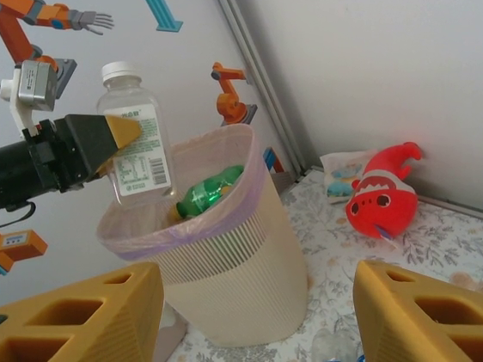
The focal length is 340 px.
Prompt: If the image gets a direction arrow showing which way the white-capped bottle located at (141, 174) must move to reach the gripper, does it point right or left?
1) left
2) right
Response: 2)

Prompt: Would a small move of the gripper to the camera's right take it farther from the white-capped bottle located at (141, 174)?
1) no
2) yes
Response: 2)

